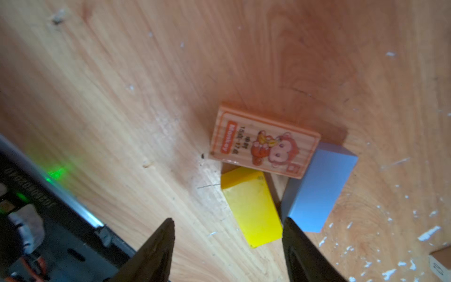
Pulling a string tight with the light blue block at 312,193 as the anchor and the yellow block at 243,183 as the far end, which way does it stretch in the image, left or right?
left

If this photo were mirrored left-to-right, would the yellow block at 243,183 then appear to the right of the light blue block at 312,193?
yes

